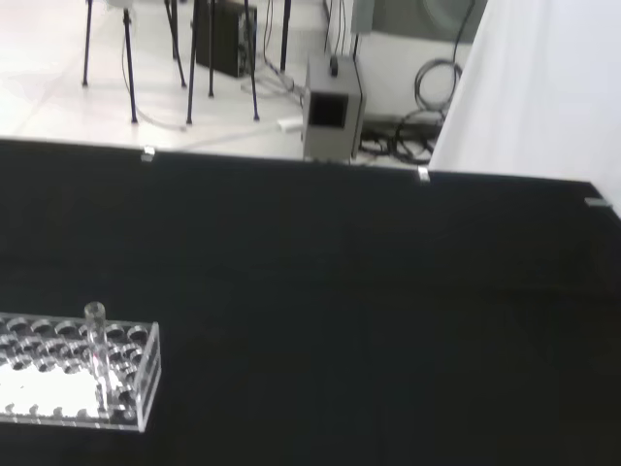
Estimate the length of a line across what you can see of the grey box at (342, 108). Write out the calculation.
Physical size ~ 21.7 cm
Endpoints: (304, 107), (364, 110)
Size in pixels = sqrt((364 - 304)**2 + (110 - 107)**2) = 60 px
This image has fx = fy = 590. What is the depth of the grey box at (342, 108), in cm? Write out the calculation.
Depth = focal length * physical size / size in pixels = 590 * 21.7 / 60 = 213.4 cm
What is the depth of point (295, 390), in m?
0.67
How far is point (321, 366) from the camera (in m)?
0.70
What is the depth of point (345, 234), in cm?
92.5
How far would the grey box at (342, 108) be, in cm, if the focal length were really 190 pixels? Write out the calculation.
Depth = focal length * physical size / size in pixels = 190 * 21.7 / 60 = 68.7 cm
